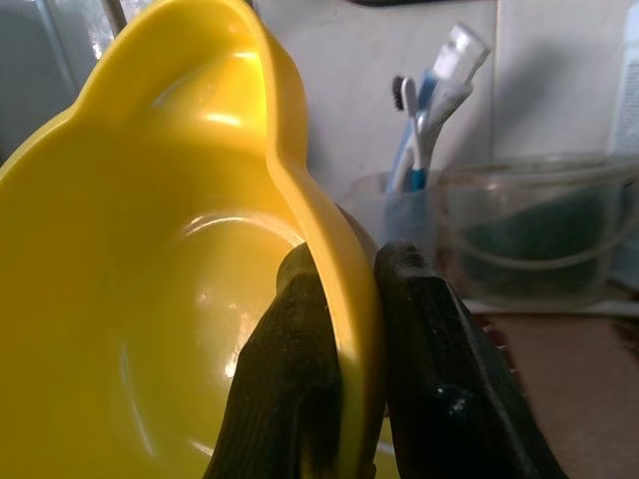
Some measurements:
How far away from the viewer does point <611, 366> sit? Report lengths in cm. 22.9cm
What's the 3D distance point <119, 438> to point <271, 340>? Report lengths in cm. 10.7cm
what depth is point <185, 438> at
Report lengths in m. 0.131m
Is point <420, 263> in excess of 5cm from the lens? yes
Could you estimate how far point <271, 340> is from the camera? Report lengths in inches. 2.4in
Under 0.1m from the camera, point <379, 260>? yes
